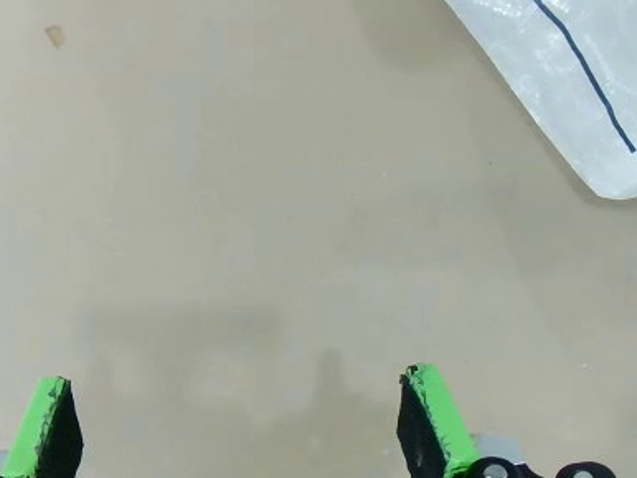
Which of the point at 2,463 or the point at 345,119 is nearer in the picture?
the point at 2,463

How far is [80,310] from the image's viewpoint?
0.799ft

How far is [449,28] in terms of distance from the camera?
0.261 metres

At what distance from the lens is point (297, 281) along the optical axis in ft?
0.816

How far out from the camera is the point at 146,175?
250 millimetres

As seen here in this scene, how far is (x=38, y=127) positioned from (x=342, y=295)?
0.157 meters

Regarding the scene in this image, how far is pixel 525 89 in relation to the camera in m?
0.254

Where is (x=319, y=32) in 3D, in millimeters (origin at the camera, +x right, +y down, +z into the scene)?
(2, -93, 259)

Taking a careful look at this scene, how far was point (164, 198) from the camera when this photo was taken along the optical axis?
24.9 centimetres

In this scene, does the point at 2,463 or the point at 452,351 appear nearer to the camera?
the point at 2,463

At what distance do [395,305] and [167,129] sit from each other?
0.124 m

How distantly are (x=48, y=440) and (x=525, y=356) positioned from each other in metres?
0.202

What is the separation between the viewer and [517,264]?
25.3 cm

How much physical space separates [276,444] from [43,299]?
0.393 feet

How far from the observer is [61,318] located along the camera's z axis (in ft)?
0.797

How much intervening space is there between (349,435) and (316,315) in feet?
0.176

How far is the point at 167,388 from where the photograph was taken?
0.242 m

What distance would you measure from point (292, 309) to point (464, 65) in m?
0.133

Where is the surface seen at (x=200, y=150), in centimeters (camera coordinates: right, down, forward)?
(-5.0, -3.8, 25.2)

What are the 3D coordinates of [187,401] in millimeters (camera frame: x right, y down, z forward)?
(-55, 69, 242)

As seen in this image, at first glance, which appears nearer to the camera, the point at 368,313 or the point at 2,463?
the point at 2,463
